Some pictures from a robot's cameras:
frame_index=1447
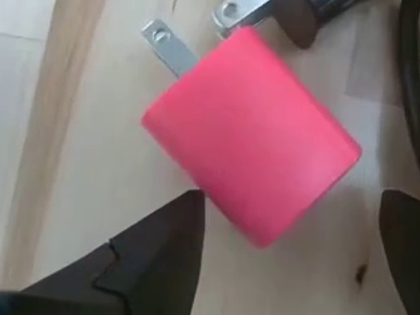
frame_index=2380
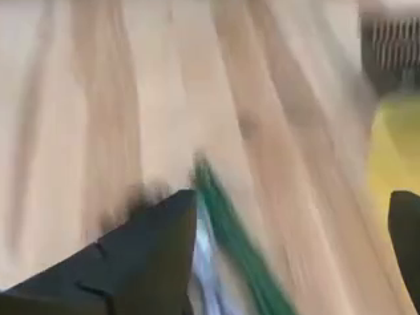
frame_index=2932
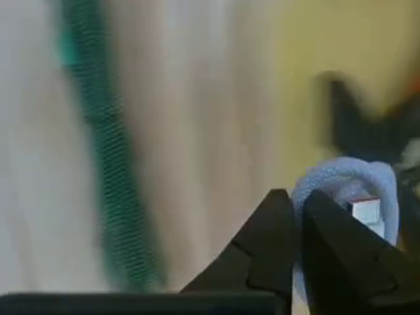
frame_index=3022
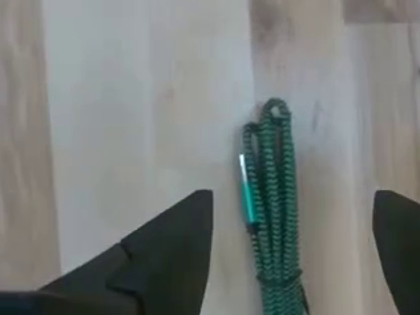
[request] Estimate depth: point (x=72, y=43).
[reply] 18.9 cm
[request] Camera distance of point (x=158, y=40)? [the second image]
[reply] 47.4 cm
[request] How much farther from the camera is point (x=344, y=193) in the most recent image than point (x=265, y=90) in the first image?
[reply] 10.6 cm
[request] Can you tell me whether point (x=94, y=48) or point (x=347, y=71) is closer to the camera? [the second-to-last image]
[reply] Point (x=94, y=48)
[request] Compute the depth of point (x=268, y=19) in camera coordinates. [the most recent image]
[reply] 19.1 cm
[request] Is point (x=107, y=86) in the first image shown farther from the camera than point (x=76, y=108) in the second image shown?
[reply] No
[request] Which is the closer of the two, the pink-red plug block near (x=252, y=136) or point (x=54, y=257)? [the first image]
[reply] The pink-red plug block near (x=252, y=136)
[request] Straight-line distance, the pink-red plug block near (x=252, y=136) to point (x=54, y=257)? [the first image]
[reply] 7.2 cm
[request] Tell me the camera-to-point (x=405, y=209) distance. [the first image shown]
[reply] 9.0 cm
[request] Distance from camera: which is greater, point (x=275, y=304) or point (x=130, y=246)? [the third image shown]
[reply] Point (x=130, y=246)
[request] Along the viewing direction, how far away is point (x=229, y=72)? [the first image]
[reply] 9.1 cm
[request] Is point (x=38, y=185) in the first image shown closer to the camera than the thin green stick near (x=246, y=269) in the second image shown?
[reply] Yes
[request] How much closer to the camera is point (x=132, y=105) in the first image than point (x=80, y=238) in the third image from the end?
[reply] 20.6 cm
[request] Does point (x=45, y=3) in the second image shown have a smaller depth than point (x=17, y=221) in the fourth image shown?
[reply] No
